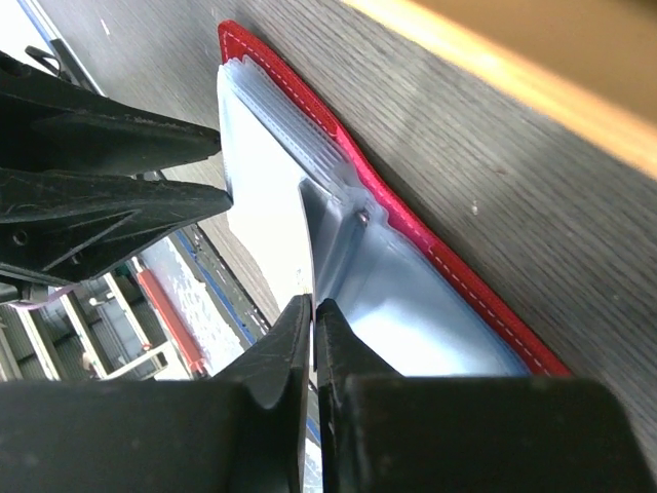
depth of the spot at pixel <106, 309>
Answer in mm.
4000mm
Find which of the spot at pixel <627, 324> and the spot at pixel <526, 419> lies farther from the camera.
The spot at pixel <627, 324>
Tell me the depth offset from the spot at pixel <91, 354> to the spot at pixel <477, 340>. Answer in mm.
-3538mm
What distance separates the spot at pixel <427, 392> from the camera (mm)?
34mm
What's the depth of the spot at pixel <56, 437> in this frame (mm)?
31mm
